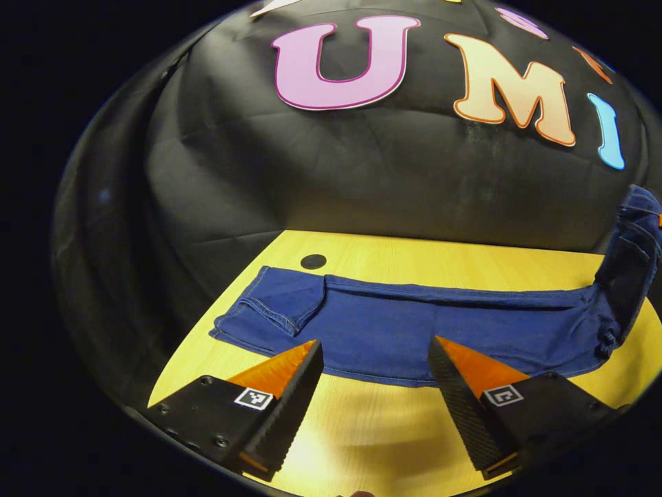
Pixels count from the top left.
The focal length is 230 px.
[request] How much deeper does point [315, 164] sit in the image than point [358, 114]? Report lengths in millimetres. A rough figure will do.
[reply] 96 mm.
[request] Depth reading at point [421, 270]? Report lengths in millimetres. A rough figure will do.
[reply] 399 mm.
[request] What depth does the camera see point [401, 179] at? Report lengths in millimetres. A rough figure will do.
[reply] 422 mm.
[request] How far into the scene is point [274, 150], counting from the camera? Report lengths in millimetres. A rough figure will do.
[reply] 454 mm.
[request] Which one is farther, camera-wise: point [524, 267] or point [247, 177]?
[reply] Point [247, 177].
[request] From point [401, 179], how far is point [358, 114]? Report lengths in millimetres. A rough figure will do.
[reply] 179 mm.
[request] Distance between point [247, 177] and point [274, 150] please
Report lengths in millimetres. A rough figure will do.
[reply] 110 mm.
